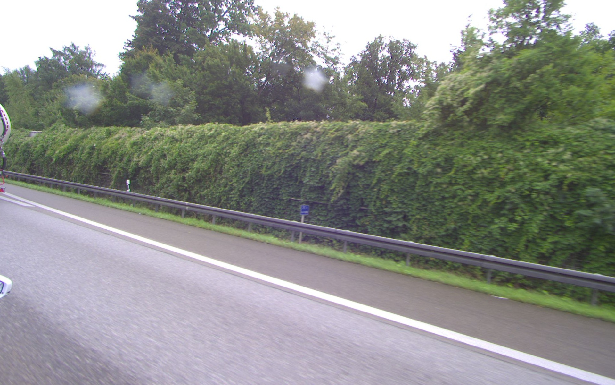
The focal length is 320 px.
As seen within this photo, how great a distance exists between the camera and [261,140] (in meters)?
13.8

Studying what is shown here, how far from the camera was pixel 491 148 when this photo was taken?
917 centimetres

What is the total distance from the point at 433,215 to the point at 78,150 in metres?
23.4

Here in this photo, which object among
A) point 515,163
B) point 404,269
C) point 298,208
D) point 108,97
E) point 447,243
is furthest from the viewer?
point 108,97

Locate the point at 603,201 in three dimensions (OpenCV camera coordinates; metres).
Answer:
(7.26, -0.01, 7.79)

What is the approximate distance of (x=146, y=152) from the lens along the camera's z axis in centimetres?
1759

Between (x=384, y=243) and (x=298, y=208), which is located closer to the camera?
(x=384, y=243)

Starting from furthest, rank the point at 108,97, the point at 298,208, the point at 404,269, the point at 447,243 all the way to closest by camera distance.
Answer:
the point at 108,97 > the point at 298,208 > the point at 447,243 > the point at 404,269

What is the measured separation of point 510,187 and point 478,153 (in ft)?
4.51

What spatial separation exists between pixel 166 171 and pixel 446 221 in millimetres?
13995

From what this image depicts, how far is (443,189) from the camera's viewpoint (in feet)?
32.5

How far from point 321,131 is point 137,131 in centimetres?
1299

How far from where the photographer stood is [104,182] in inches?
837

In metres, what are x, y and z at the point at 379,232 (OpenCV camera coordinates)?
(2.44, 1.03, 10.91)

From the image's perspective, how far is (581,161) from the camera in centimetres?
813

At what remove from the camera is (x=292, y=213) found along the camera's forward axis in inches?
519

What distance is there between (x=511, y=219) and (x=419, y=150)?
3244 millimetres

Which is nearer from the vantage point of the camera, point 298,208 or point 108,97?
point 298,208

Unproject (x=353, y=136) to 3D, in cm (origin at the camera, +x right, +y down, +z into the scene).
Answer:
(162, -228, 1161)

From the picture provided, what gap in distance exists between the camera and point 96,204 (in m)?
15.8

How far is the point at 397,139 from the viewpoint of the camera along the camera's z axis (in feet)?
35.4

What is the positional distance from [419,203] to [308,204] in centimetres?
449
